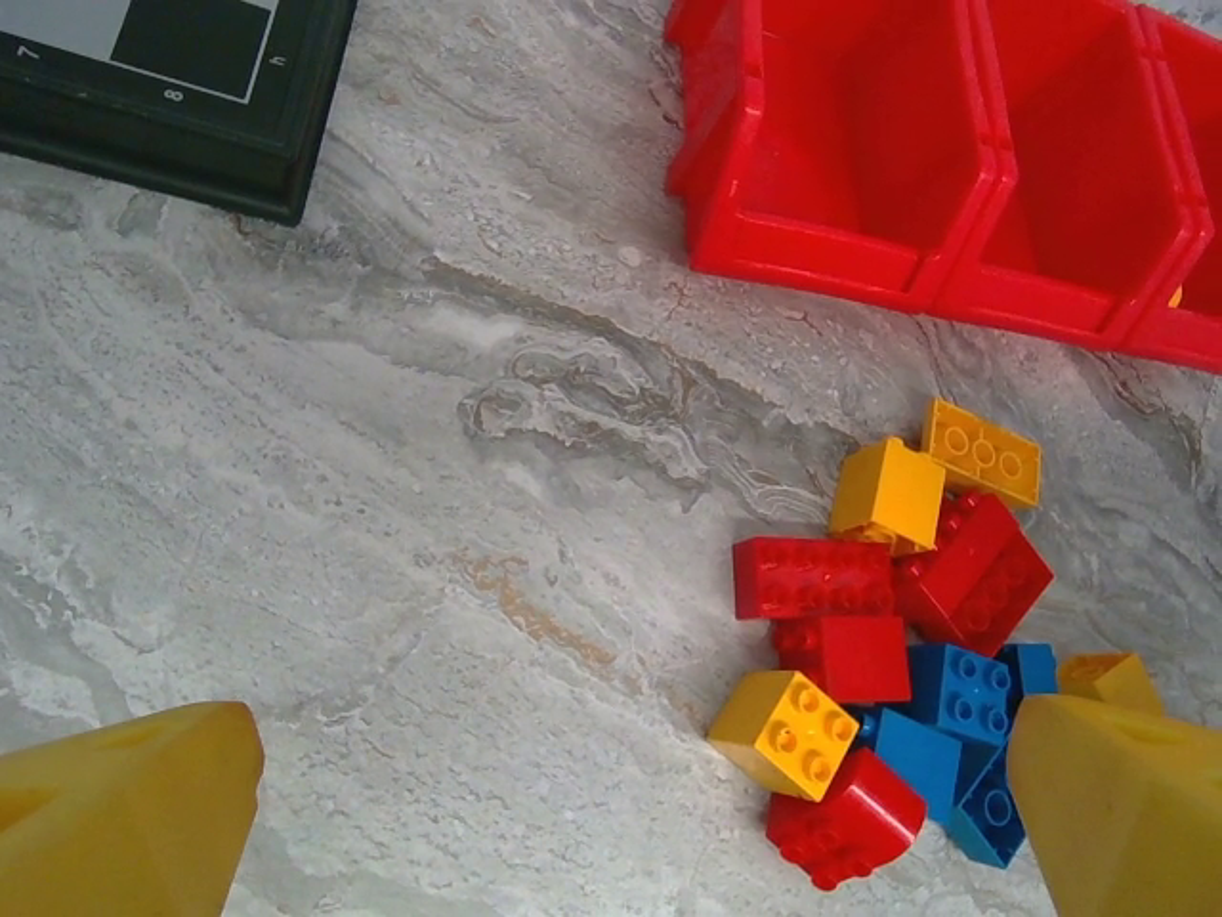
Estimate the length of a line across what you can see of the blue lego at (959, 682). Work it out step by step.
Actual size ≈ 3.1 cm
Edges: (950, 733), (966, 652)
Size in the image = sqrt((966 - 950)^2 + (733 - 652)^2) = 83 px
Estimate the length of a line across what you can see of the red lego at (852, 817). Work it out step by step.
Actual size ≈ 5.1 cm
Edges: (783, 856), (908, 787)
Size in the image = sqrt((908 - 783)^2 + (856 - 787)^2) = 143 px
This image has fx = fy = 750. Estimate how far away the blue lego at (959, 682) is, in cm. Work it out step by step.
Distance from the camera = focal length * actual size / size in the image = 750 * 3.1 / 83 = 28.0 cm
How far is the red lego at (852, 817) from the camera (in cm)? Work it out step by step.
Distance from the camera = focal length * actual size / size in the image = 750 * 5.1 / 143 = 26.7 cm
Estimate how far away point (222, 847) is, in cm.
8.6
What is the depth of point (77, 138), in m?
0.251
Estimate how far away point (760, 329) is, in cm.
34.8
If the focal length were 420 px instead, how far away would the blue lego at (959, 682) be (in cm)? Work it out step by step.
Distance from the camera = focal length * actual size / size in the image = 420 * 3.1 / 83 = 15.7 cm
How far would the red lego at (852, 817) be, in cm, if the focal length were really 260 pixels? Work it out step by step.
Distance from the camera = focal length * actual size / size in the image = 260 * 5.1 / 143 = 9.3 cm
